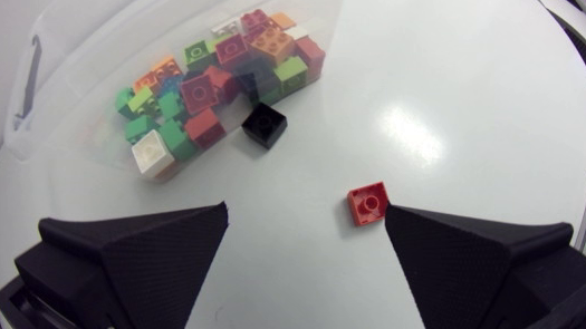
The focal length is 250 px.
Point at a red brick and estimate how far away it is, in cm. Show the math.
Pixel: (368, 204)
Opposite edges: (349, 210), (388, 198)
Apparent size = √((388 − 349)² + (210 − 198)²) = 41 px
Actual size ≈ 3.6 cm
Depth = focal length × actual size / apparent size = 250 × 3.6 / 41 = 22.0 cm
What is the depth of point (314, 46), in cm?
22.1
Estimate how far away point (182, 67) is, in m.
0.140
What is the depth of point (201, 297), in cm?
19.3
